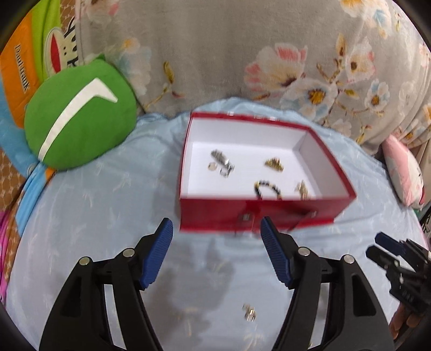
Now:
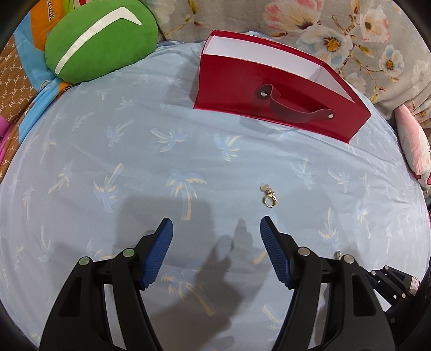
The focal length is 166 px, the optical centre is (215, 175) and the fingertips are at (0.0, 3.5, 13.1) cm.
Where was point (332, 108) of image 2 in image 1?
[316, 207]
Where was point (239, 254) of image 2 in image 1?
out of view
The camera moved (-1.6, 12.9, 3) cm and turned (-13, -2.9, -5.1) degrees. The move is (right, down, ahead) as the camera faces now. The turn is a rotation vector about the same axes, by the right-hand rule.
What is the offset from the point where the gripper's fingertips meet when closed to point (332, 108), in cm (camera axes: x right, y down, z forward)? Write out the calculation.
Match in image 1: (316, 207)
Lens distortion: too large to triangulate
Depth by eye ~ 21.1 cm
Right of the camera ~ 19.7 cm
Down from the camera ~ -11.1 cm
Offset = (right, down, depth) - fingertips = (19.7, -11.1, 21.1) - (0.0, 3.5, 13.1) = (19.7, -14.6, 8.0) cm
Between the fingers? no
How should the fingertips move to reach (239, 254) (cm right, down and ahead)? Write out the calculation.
Match in image 1: out of view, so can't triangulate
Depth by eye ~ 14.0 cm
Right of the camera ~ 2.2 cm
Down from the camera ~ 7.3 cm
Offset = (right, down, depth) - fingertips = (2.2, 7.3, 14.0) - (0.0, 3.5, 13.1) = (2.2, 3.8, 0.9) cm
Between the fingers? no
